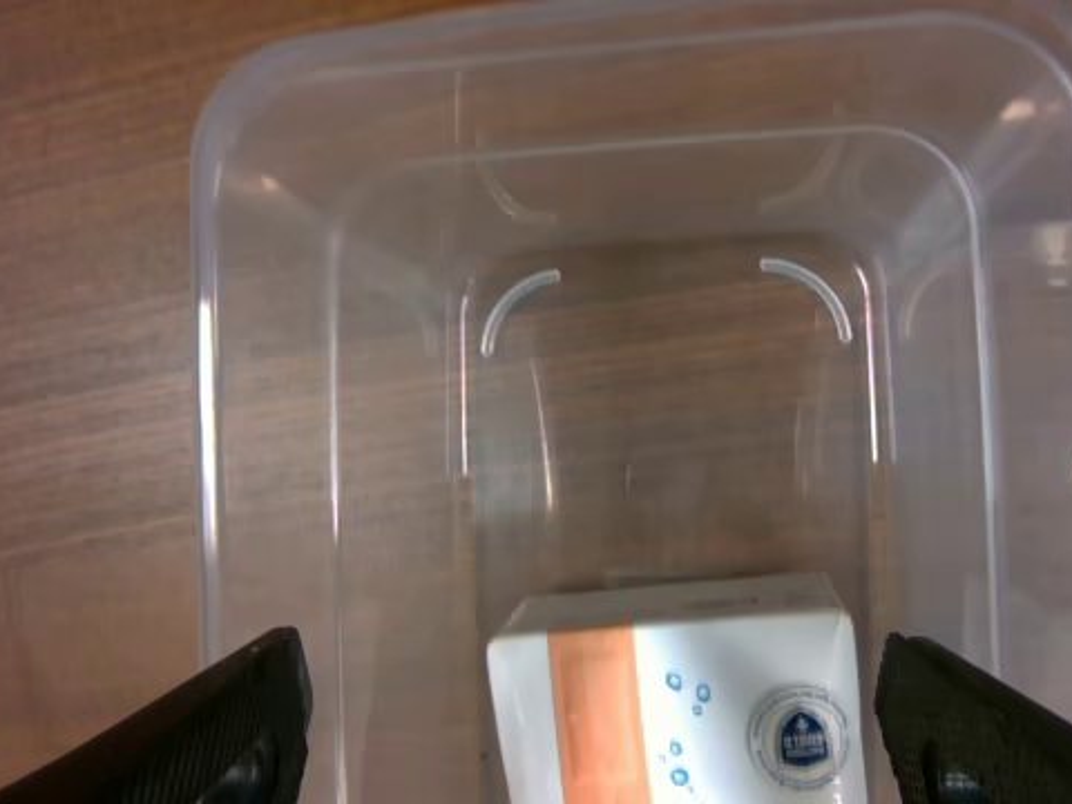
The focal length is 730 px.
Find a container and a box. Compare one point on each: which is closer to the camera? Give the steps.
Container: pixel (666, 264), depth ≈ 20.1 cm
Box: pixel (675, 688), depth ≈ 15.1 cm
Depths: 15.1 < 20.1
Closer: box
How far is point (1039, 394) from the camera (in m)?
0.17
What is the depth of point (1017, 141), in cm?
11.8
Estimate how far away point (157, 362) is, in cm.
22.1
